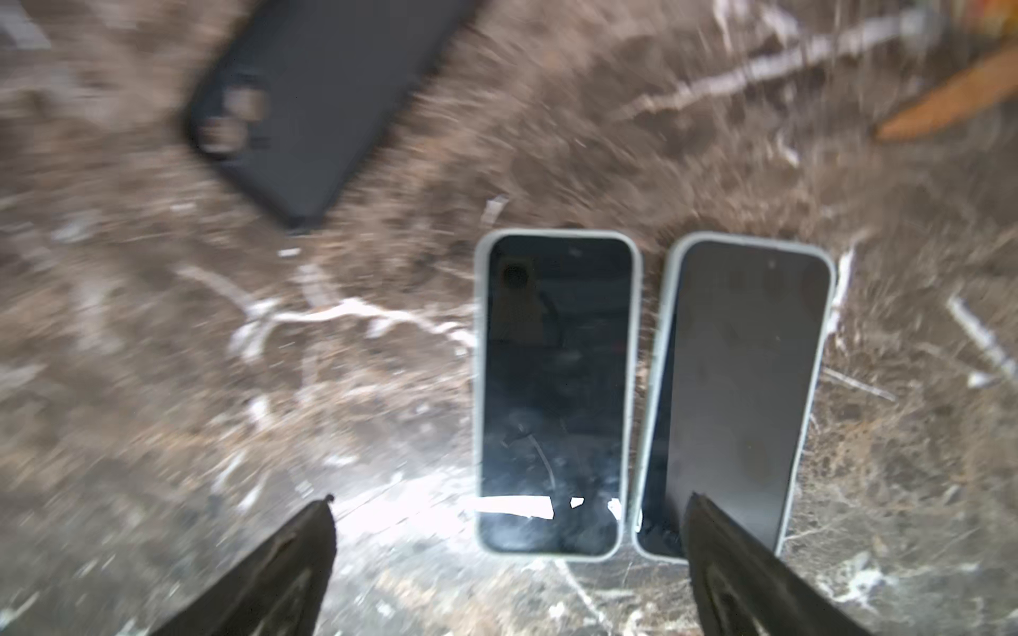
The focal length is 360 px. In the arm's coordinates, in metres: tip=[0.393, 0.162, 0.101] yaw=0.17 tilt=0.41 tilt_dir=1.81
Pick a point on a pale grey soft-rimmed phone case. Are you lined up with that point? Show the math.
Pale grey soft-rimmed phone case: at (673, 268)
Spot straight below the gripper: (510, 418)
Error right in the picture ≈ 0.074 m
Error up in the picture ≈ 0.066 m
Picture right, in the arm's axes = (cos(yaw), sin(yaw)) = (cos(0.17), sin(0.17)) = (0.986, 0.169)
Picture up, in the arm's axes = (-sin(yaw), cos(yaw)) = (-0.169, 0.986)
Move = error right × picture right + error up × picture up = 0.074 × (0.986, 0.169) + 0.066 × (-0.169, 0.986) = (0.062, 0.078) m
Target = tip + move = (0.393, 0.162) + (0.062, 0.078) = (0.455, 0.240) m
Length of the move = √(0.062² + 0.078²) = 0.100 m
Lined up (within 0.02 m)? 0.100 ≥ 0.02, so no
